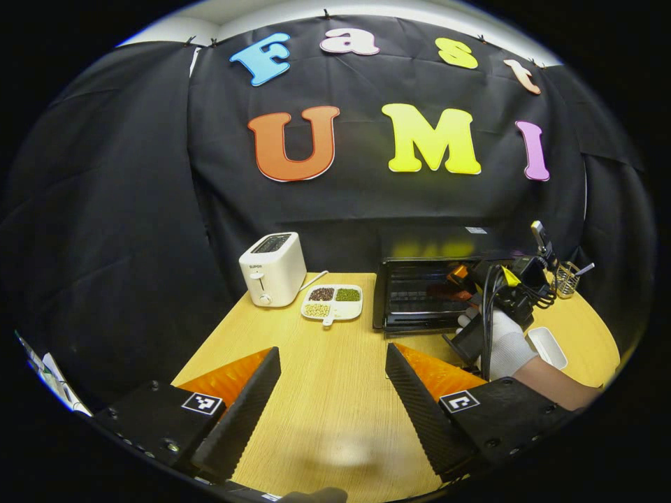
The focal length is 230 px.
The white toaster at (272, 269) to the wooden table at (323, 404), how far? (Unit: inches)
13.5 inches
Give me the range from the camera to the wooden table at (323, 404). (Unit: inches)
11.1 inches
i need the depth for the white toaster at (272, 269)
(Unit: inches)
19.5 inches
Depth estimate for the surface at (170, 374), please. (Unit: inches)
19.8 inches
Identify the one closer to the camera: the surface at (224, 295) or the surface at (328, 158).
the surface at (328, 158)
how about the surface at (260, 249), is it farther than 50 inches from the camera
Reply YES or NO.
NO
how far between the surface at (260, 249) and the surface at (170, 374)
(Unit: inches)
24.9 inches
